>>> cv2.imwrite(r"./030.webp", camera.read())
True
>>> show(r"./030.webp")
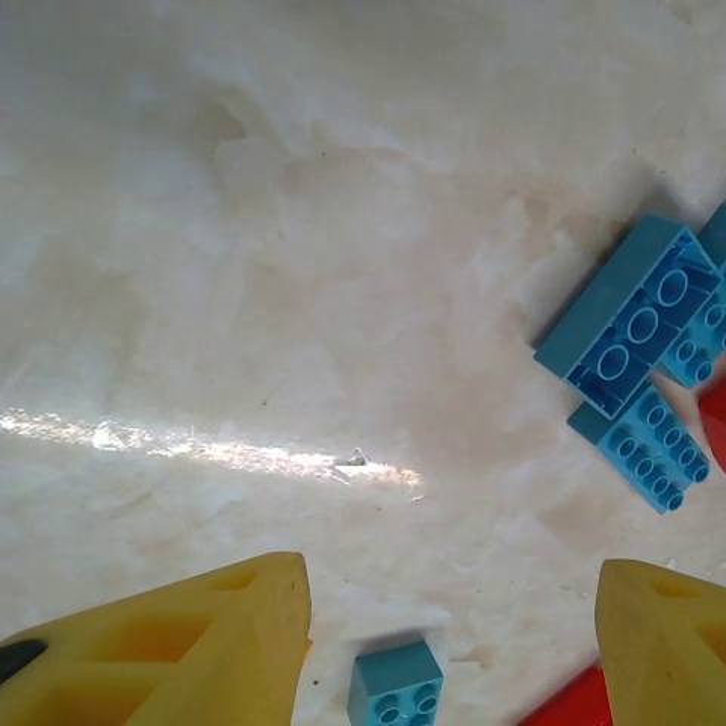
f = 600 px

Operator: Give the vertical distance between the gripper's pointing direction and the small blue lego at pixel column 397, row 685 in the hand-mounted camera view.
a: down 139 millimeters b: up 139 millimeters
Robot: a
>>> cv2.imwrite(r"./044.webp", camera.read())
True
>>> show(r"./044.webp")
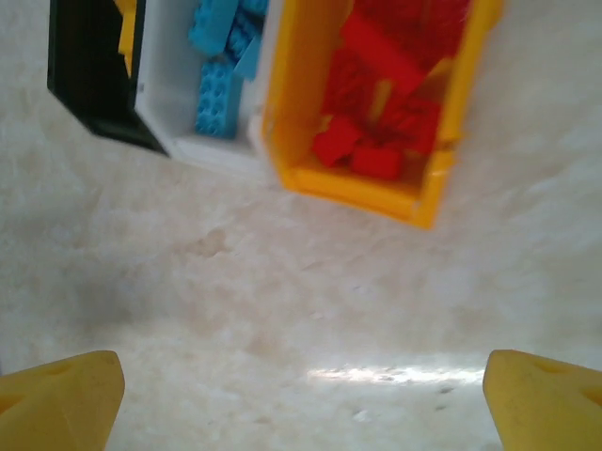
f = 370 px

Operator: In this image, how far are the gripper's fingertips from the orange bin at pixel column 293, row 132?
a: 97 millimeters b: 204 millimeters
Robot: b
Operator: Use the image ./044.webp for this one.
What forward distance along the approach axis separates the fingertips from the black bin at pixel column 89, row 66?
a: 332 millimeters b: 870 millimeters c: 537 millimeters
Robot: a
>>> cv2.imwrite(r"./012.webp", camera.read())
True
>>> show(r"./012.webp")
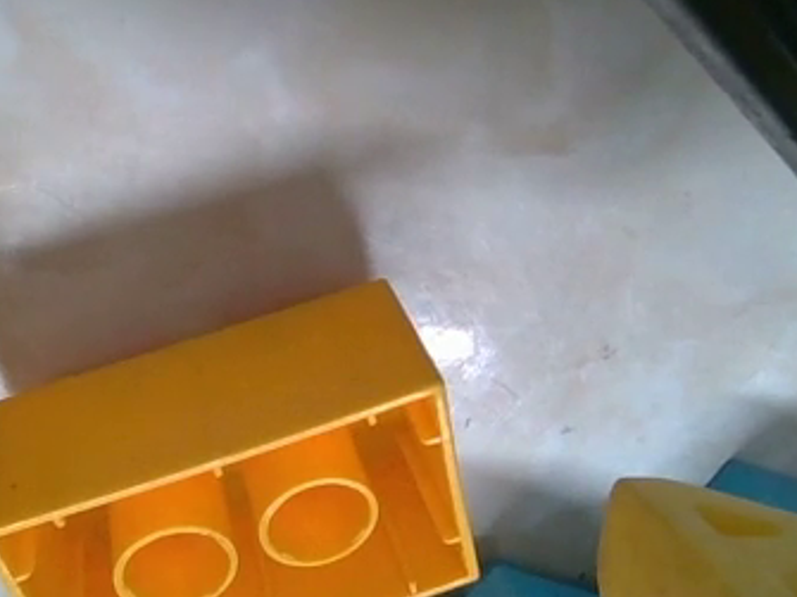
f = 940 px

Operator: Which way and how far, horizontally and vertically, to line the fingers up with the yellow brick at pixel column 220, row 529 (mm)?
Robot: left 8 millimeters, then down 2 millimeters
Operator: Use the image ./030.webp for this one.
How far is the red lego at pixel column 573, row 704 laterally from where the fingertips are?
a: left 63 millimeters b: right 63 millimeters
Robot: b
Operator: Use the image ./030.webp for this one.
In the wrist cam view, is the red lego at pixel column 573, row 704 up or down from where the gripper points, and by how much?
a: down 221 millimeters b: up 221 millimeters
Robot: a
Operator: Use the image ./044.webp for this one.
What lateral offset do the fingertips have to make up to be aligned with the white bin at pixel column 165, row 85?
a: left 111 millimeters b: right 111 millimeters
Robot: a
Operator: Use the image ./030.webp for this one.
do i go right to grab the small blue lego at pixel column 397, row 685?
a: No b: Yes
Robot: a
